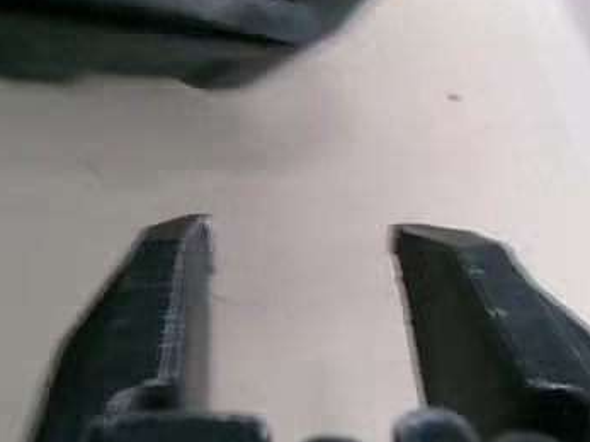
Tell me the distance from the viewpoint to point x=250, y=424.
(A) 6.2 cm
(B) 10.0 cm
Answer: (A) 6.2 cm
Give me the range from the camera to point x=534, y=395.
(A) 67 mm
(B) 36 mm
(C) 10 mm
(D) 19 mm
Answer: (A) 67 mm
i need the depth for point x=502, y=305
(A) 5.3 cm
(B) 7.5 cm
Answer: (B) 7.5 cm
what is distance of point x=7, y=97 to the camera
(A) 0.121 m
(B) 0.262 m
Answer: (A) 0.121 m
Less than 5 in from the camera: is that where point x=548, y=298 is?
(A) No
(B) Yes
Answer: (B) Yes
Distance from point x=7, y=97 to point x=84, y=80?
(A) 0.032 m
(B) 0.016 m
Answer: (B) 0.016 m
